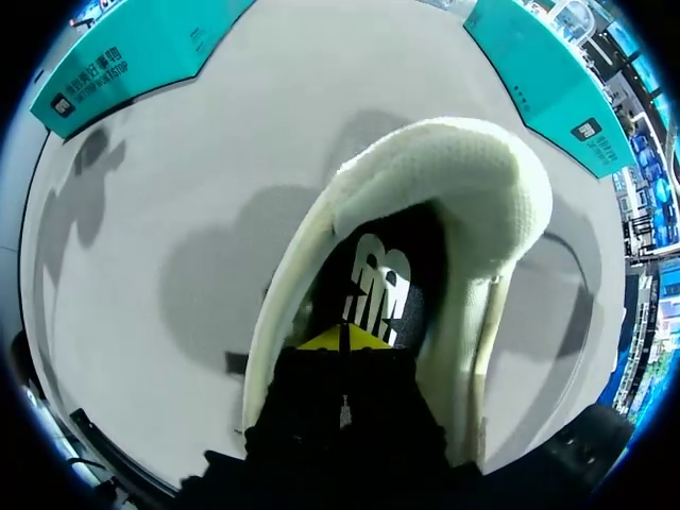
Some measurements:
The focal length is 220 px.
How much farther off is pixel (x=532, y=287) than pixel (x=196, y=270)?

34 mm

Q: distance between pixel (x=242, y=176) and pixel (x=364, y=96)?

126 mm

What is the direct line distance between pixel (x=196, y=270) and pixel (x=174, y=213)?

49 mm

Could you estimate how far pixel (x=242, y=176) is from the camera?

146 mm

For my depth test, please say which of pixel (x=222, y=369) and pixel (x=364, y=96) is the farther object.

pixel (x=364, y=96)

What's the depth to pixel (x=241, y=145)?

149 mm

From this vantage point, how far off is pixel (x=174, y=213)?

135 mm

